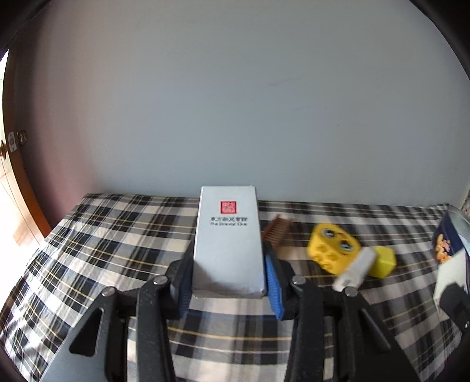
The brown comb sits 213 millimetres from the camera.
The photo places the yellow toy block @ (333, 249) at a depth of 161 millimetres.
